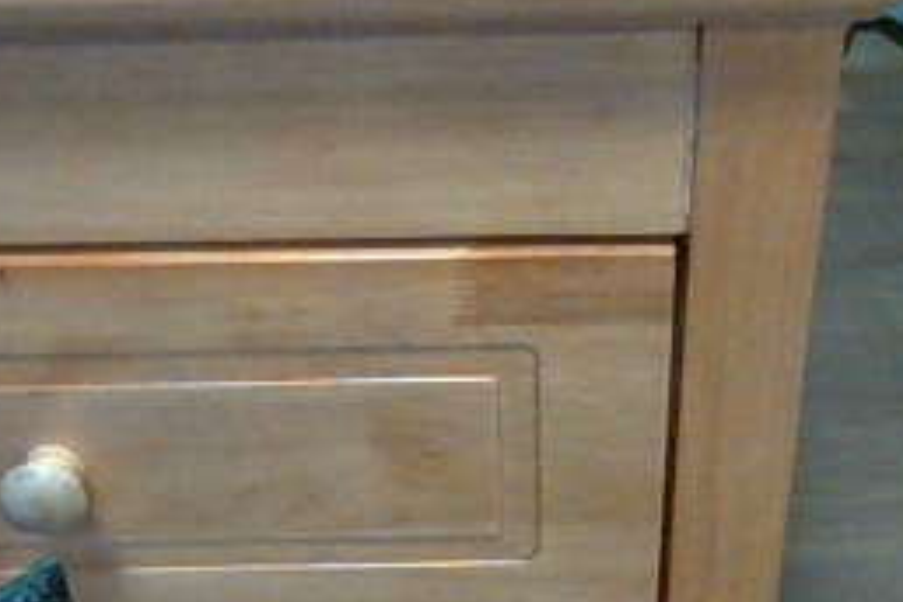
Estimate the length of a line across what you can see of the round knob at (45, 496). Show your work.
True span ≈ 2.6 cm
Endpoints: (45, 446), (45, 533)
Span in the image = 533 - 446 = 87 px
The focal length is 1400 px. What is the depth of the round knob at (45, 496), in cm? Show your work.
Depth = focal length × true span / span in the image = 1400 × 2.6 / 87 = 41.8 cm
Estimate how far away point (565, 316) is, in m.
0.395
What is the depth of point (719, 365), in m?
0.399
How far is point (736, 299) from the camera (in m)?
0.388
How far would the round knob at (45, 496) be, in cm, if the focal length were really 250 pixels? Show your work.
Depth = focal length × true span / span in the image = 250 × 2.6 / 87 = 7.5 cm
